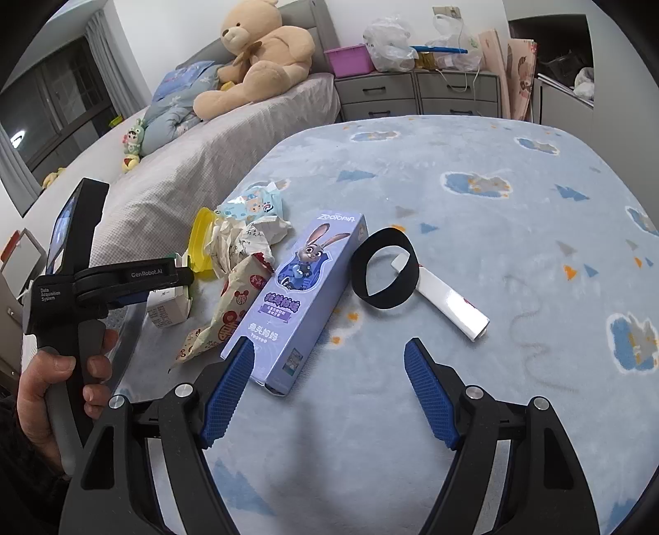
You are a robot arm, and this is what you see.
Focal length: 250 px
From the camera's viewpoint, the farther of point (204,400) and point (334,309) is point (334,309).
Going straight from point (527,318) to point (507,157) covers 26 centimetres.
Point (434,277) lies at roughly 17 centimetres from the camera.
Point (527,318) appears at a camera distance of 14 centimetres.
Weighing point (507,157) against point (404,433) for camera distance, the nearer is point (404,433).
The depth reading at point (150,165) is 71 centimetres.
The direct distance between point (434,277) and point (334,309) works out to 8 centimetres.
